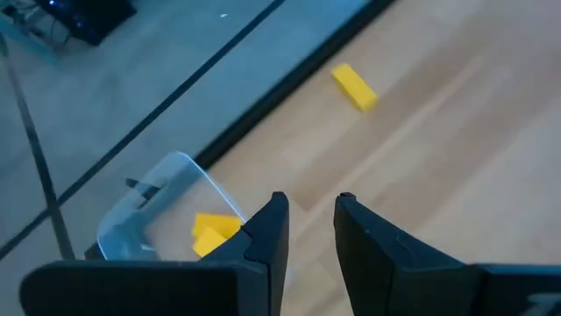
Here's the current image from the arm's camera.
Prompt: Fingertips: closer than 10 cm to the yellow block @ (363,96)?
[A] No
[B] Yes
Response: [A] No

